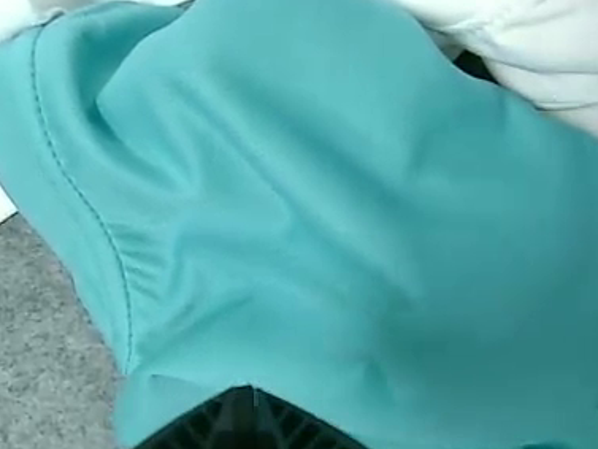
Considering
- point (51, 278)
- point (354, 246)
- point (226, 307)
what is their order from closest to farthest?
point (354, 246)
point (226, 307)
point (51, 278)

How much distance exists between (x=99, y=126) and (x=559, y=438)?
14.5 centimetres

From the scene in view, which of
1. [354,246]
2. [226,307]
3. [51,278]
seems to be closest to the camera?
[354,246]

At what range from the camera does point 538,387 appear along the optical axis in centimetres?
18.4

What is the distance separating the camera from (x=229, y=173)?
17.3cm

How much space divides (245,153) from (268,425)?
0.246 feet

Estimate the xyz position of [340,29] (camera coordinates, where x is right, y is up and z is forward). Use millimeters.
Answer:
(10, 45, 173)

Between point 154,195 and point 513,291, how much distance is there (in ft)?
0.312

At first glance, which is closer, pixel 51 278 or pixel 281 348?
pixel 281 348

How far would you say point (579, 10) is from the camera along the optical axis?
0.188 meters

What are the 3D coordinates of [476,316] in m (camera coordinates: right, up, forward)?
(0.045, -0.023, 0.180)

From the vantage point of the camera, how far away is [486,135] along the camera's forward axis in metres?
0.182

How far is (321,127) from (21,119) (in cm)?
7.7

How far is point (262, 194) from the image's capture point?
6.78 inches

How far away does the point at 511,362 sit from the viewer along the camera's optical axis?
0.599ft

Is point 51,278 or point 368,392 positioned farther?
point 51,278

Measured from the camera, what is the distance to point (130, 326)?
0.669ft

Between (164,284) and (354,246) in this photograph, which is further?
(164,284)

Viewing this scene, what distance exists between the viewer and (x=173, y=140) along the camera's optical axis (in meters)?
0.174

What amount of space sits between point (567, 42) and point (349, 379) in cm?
10.3

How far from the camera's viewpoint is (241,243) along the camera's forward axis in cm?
18.5

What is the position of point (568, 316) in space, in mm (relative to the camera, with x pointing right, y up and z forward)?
(71, -24, 187)

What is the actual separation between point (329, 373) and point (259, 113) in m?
0.066
